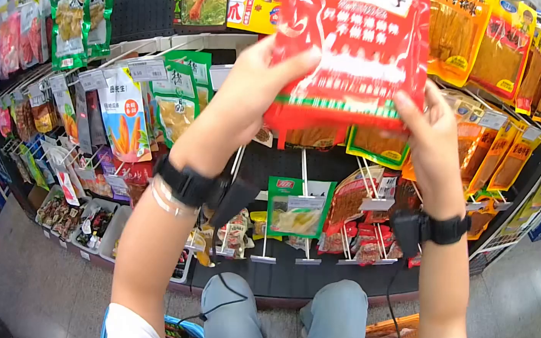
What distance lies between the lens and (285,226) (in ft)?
2.34

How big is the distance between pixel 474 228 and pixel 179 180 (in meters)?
0.97

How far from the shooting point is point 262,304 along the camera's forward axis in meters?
0.95

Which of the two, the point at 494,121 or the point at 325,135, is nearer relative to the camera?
the point at 494,121

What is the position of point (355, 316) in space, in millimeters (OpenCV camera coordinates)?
(192, 369, 471)

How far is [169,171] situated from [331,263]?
3.036 feet

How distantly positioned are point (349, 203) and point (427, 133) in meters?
0.57

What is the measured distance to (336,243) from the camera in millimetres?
878

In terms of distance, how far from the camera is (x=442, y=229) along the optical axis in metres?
0.21

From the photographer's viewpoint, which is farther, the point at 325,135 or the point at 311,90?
the point at 325,135

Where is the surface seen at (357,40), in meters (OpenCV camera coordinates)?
(0.080, -0.127, 0.195)

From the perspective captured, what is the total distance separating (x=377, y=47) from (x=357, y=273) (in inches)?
38.60

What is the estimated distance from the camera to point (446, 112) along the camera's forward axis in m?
0.20

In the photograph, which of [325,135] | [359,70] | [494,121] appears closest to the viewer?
[359,70]

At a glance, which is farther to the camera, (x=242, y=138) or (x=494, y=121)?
(x=494, y=121)

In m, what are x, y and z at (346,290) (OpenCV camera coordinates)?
(0.187, 0.323, 0.538)

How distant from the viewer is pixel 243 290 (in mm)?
602

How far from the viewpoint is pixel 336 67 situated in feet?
0.67

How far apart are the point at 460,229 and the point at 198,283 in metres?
0.98

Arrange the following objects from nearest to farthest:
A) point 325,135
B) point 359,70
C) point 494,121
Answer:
point 359,70 → point 494,121 → point 325,135

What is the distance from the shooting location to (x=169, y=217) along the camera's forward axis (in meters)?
0.22

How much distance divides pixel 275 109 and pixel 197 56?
0.36 m

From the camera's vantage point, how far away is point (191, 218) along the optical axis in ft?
0.78
